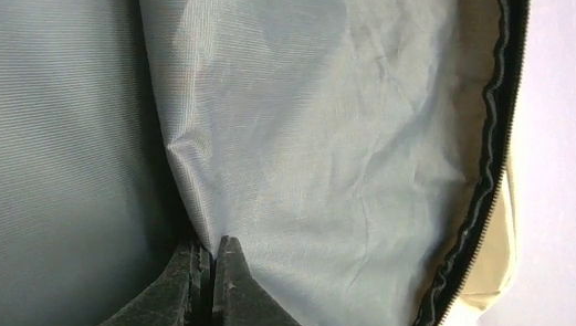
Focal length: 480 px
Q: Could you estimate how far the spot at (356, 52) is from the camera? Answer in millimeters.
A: 203
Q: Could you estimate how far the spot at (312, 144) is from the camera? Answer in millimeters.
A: 183
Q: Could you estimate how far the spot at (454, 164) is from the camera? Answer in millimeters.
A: 248
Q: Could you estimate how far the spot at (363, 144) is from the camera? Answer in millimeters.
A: 209
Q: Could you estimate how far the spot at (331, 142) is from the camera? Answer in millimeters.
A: 192
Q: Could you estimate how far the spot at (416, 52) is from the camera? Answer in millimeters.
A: 233
